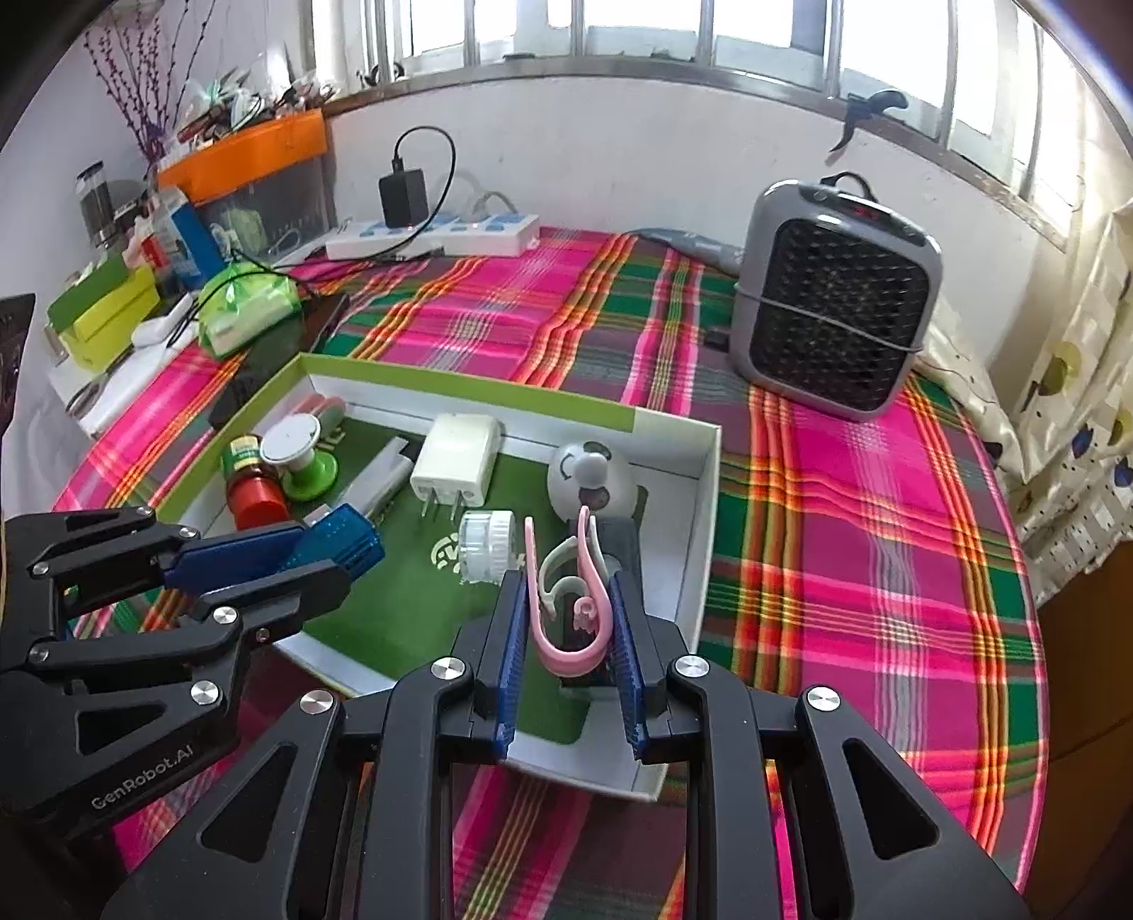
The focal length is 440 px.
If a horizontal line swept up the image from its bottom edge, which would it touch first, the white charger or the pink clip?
the pink clip
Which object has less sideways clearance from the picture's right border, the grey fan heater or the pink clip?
the grey fan heater
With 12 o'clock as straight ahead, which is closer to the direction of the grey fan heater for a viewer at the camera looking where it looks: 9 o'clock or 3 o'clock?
3 o'clock
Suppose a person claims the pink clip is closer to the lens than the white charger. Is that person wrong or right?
right
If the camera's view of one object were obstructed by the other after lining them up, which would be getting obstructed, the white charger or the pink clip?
the white charger
